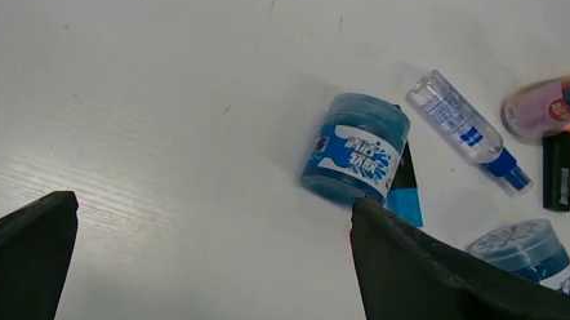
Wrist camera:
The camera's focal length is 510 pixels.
(1) left or right of the gripper, the spray bottle at (x=467, y=129)?
Solution: Right, no doubt.
(2) What's the approach distance from the fingertips to the blue jar at (x=357, y=150)? Measure in centimetres. Round it.
Solution: That'd be 15 centimeters.
(3) Which side of the fingers is the blue jar at (x=357, y=150) on, and how far over? Measure in centimetres. Round it.
Solution: Probably 9 centimeters right.
